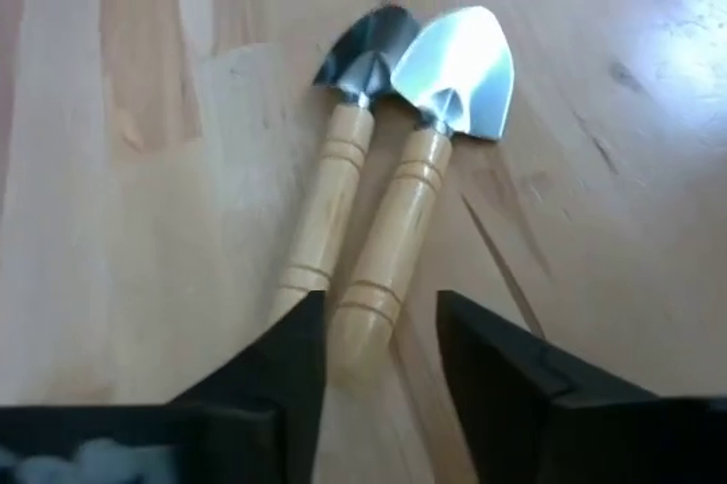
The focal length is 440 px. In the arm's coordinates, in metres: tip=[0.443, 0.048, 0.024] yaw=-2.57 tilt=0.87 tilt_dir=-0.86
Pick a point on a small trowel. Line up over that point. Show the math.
Small trowel: at (365, 55)
Spot straight below the gripper: (399, 347)
Offset right in the picture ≈ -0.006 m
Offset up in the picture ≈ 0.106 m
Picture right, in the arm's axes = (cos(yaw), sin(yaw)) = (cos(-2.57), sin(-2.57)) = (-0.841, -0.541)
Picture up, in the arm's axes = (-sin(yaw), cos(yaw)) = (0.541, -0.841)
Move = offset right · picture right + offset up · picture up = -0.006 · (-0.841, -0.541) + 0.106 · (0.541, -0.841) = (0.062, -0.086) m
Target = tip + move = (0.443, 0.048) + (0.062, -0.086) = (0.505, -0.038) m
Length of the move = √(0.062² + (-0.086)²) = 0.106 m
Lined up before moving (within 0.02 m)? 0.106 ≥ 0.02, so no
